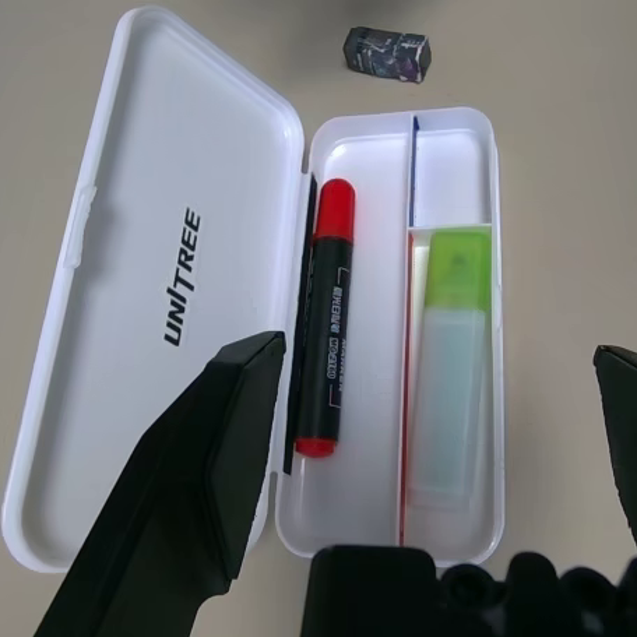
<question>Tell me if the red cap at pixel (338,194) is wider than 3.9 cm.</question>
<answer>no</answer>
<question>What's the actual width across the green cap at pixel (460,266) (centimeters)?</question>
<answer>2.6 cm</answer>
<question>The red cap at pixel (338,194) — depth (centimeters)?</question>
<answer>25.2 cm</answer>
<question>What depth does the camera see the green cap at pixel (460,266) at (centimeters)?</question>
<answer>23.1 cm</answer>
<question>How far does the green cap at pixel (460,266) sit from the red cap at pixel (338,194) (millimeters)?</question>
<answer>67 mm</answer>
